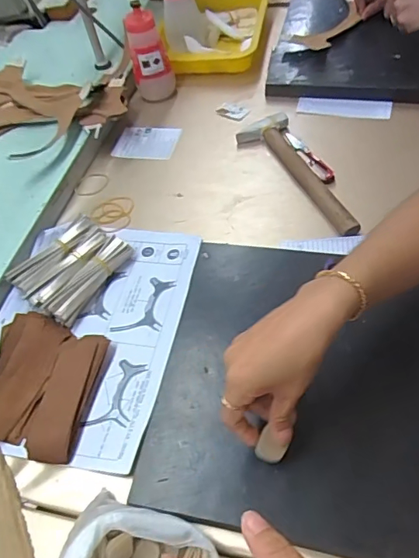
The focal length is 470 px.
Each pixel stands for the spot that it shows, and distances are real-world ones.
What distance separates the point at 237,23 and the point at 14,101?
1.435ft

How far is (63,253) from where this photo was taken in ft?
1.942

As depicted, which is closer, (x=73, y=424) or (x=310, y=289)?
(x=310, y=289)

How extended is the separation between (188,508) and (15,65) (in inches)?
28.84

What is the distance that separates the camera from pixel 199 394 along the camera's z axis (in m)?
0.459

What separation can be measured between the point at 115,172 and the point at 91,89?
13.3 centimetres

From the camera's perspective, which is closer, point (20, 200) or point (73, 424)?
point (73, 424)

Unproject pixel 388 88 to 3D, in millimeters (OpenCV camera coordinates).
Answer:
(278, -296, 719)

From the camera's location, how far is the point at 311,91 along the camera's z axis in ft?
2.445

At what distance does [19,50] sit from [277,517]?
930 mm

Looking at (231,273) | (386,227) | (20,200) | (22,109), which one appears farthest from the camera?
(22,109)

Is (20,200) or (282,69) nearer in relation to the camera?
(20,200)

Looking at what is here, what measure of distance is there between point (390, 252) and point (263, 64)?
0.559 meters

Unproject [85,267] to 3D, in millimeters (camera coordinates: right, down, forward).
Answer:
(-145, -13, 562)

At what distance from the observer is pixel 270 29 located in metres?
0.876

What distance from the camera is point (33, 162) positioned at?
67.2 centimetres

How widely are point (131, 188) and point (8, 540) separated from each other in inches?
17.67

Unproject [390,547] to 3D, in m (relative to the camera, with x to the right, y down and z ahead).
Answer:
(0.145, 0.214, 0.358)

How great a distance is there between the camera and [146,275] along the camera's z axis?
22.95 inches

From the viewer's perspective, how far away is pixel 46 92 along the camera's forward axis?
77.7cm

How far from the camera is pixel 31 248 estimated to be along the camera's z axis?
0.617m

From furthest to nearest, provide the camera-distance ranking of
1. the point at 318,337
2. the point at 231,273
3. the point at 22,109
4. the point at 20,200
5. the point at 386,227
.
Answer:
the point at 22,109, the point at 20,200, the point at 231,273, the point at 386,227, the point at 318,337

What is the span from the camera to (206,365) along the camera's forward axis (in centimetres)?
47.8
